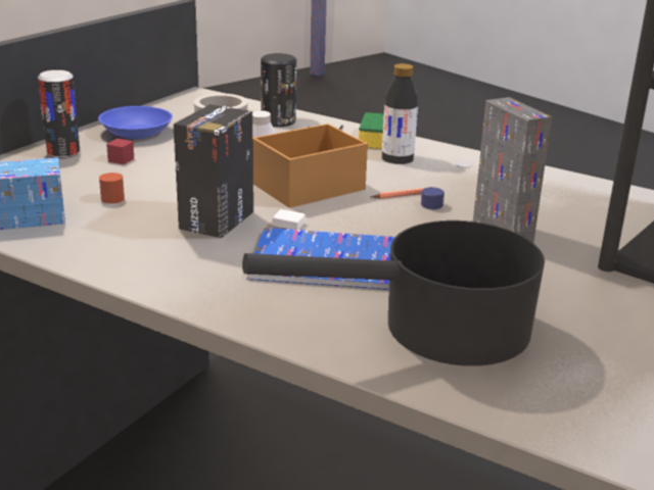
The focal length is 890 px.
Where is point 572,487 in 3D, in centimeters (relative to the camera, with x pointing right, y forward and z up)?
(22.6, 81.1, -22.4)

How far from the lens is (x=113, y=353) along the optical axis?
72.28 inches

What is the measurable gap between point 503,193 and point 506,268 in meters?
0.183

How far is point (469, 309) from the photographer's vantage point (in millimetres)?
912

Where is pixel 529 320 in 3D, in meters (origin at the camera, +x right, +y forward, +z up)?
(0.220, 0.958, -0.082)

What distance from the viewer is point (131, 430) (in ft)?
6.326

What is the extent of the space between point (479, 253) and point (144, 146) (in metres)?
0.693

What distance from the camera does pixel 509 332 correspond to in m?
0.937

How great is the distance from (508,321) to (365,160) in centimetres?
48.8

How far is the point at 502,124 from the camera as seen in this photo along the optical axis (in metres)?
1.173

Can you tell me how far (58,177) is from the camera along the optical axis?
1.202m

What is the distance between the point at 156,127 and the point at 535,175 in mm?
676

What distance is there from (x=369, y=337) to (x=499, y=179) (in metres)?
0.341

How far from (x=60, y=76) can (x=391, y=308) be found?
72.7cm

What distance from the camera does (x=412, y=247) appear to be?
3.417 ft

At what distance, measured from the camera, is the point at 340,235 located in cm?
120.4

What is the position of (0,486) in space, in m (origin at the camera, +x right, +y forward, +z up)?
(-0.603, 1.655, -0.447)

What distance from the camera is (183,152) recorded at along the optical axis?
46.13 inches
